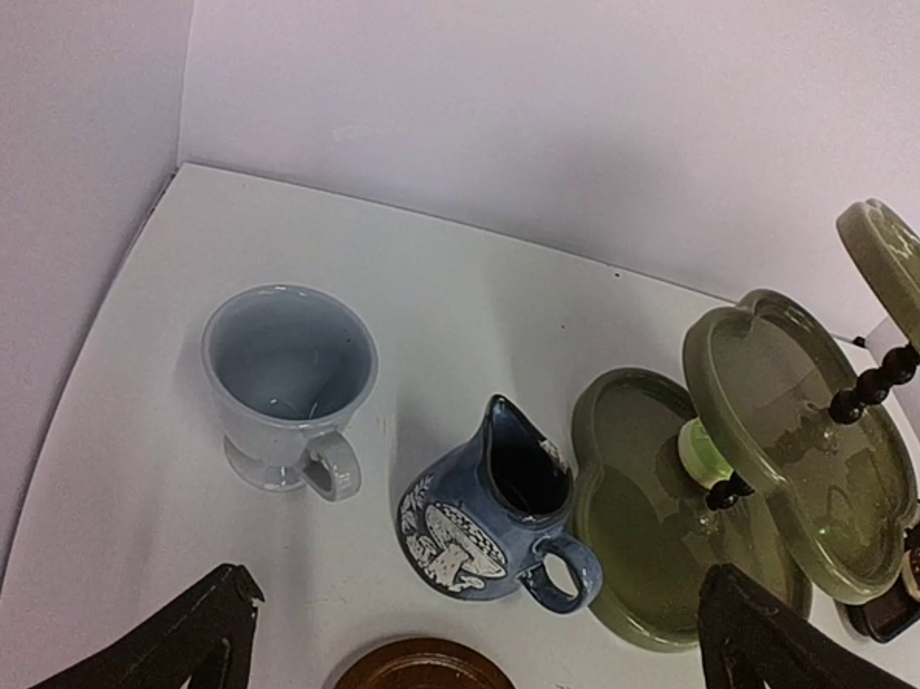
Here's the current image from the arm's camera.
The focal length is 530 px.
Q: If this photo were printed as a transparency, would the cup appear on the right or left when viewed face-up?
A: Left.
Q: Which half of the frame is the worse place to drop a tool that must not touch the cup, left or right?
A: Left.
